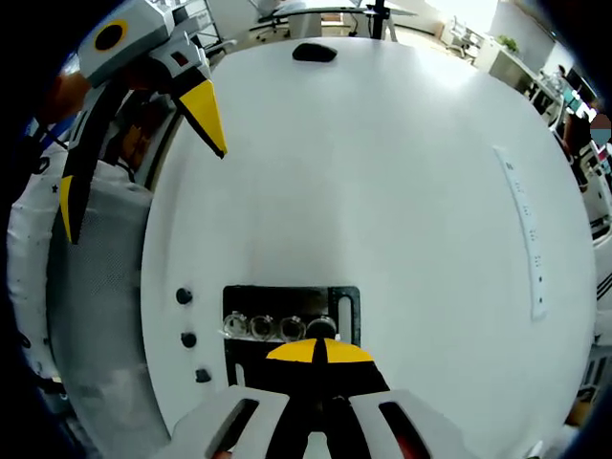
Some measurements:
depth gap the spot at (365, 81) vs the spot at (211, 325): 0.079 meters
the spot at (335, 145) range from camera: 0.233 meters
the spot at (396, 120) z distance from camera: 0.241 meters
farther item, the spot at (420, 325) vs the spot at (385, 92): the spot at (385, 92)
